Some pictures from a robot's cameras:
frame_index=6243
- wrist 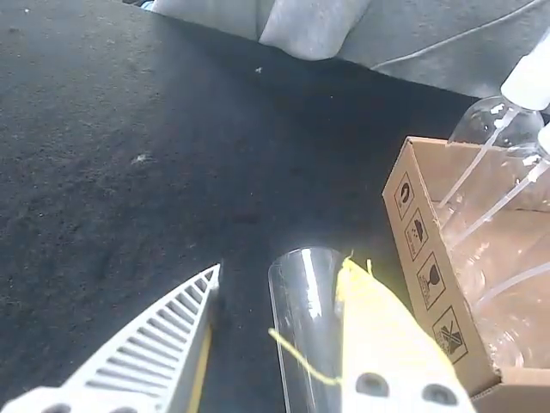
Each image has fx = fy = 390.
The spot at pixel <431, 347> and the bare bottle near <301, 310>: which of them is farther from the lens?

the bare bottle near <301, 310>

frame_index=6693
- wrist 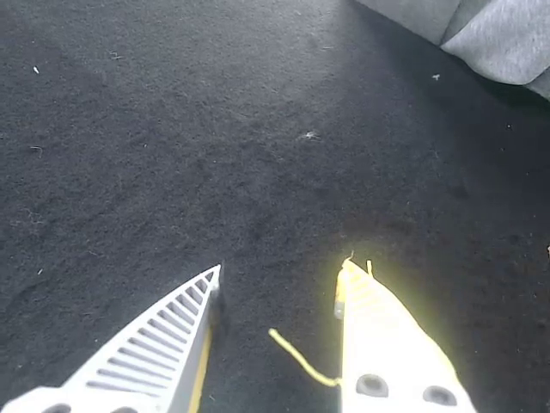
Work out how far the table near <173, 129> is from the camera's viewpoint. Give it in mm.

approx. 264mm

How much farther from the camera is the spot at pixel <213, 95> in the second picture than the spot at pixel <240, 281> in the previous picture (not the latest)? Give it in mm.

65mm

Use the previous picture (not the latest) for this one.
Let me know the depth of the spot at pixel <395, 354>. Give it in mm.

approx. 88mm

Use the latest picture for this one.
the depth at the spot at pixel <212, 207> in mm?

approx. 233mm

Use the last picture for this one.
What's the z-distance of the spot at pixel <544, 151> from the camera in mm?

approx. 328mm

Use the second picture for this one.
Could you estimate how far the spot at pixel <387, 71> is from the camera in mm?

approx. 354mm

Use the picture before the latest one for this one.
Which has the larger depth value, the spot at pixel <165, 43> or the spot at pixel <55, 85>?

the spot at pixel <165, 43>

